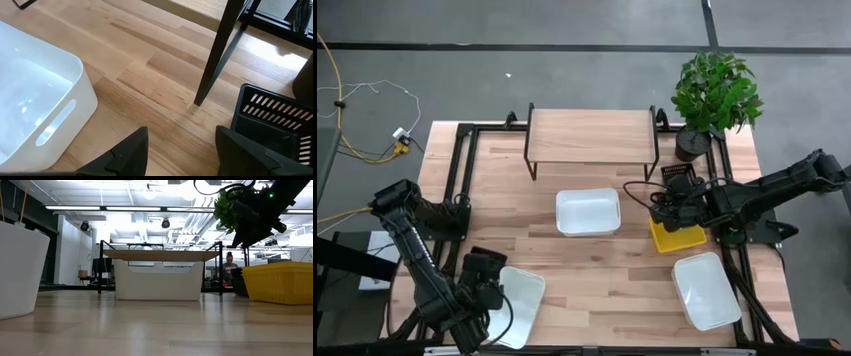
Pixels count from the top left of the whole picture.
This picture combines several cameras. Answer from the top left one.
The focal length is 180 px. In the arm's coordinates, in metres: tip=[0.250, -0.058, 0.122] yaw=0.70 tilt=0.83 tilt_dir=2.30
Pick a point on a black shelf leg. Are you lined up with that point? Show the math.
Black shelf leg: pixel (219, 56)
Spot straight below the gripper: (180, 166)
Error right in the picture ≈ 0.035 m
Error up in the picture ≈ 0.084 m
Picture right, in the arm's axes = (cos(yaw), sin(yaw)) = (cos(0.70), sin(0.70)) = (0.765, 0.644)
Picture up, in the arm's axes = (-sin(yaw), cos(yaw)) = (-0.644, 0.765)
Move = error right × picture right + error up × picture up = 0.035 × (0.765, 0.644) + 0.084 × (-0.644, 0.765) = (-0.027, 0.087) m
Goal = tip + move = (0.250, -0.058) + (-0.027, 0.087) = (0.223, 0.029) m
Length of the move = √((-0.027)² + 0.087²) = 0.091 m
Lined up (within 0.02 m)? 0.091 ≥ 0.02, so no
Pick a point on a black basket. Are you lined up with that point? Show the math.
Black basket: pixel (288, 130)
Spot straight below the gripper: (180, 166)
Error right in the picture ≈ 0.150 m
Error up in the picture ≈ 0.049 m
Picture right, in the arm's axes = (cos(yaw), sin(yaw)) = (cos(0.70), sin(0.70)) = (0.765, 0.644)
Picture up, in the arm's axes = (-sin(yaw), cos(yaw)) = (-0.644, 0.765)
Move = error right × picture right + error up × picture up = 0.150 × (0.765, 0.644) + 0.049 × (-0.644, 0.765) = (0.083, 0.134) m
Goal = tip + move = (0.250, -0.058) + (0.083, 0.134) = (0.333, 0.076) m
Length of the move = √(0.083² + 0.134²) = 0.158 m
Lined up (within 0.02 m)? 0.158 ≥ 0.02, so no
